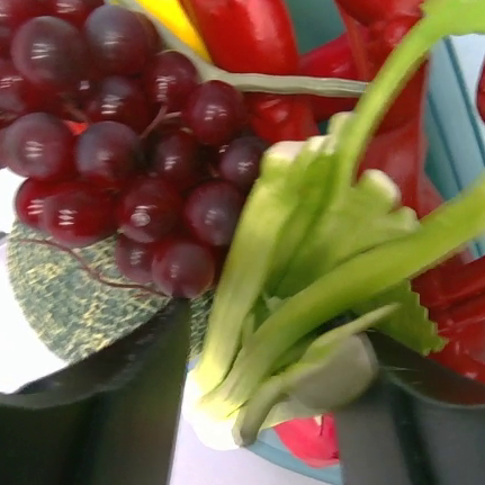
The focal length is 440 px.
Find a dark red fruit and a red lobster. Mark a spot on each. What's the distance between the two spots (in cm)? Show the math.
Dark red fruit: pixel (151, 205), depth ≈ 13.2 cm
Red lobster: pixel (241, 17), depth ≈ 14.5 cm
Difference in the image plane ≈ 6.9 cm
Depth difference = 14.5 − 13.2 = 1.3 cm
Total distance = √(difference in the image plane² + depth difference²) = √(6.9² + 1.3²) = 7.0 cm
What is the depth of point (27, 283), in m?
0.19
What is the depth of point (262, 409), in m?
0.12
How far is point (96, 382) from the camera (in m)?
0.08
